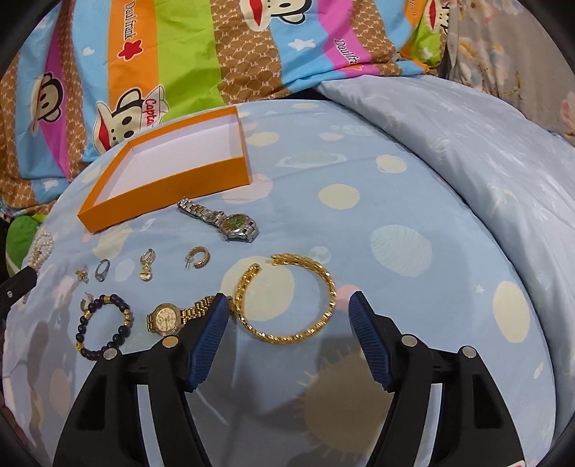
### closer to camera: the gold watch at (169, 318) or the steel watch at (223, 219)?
The gold watch.

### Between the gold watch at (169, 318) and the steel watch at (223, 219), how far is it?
8.7 cm.

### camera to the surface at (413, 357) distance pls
6.2 cm.

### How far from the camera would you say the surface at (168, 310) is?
12.4 cm.

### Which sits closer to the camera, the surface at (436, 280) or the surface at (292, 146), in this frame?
The surface at (436, 280).

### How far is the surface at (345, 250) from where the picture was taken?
14.9 cm.

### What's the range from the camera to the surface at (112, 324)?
12.1 cm.

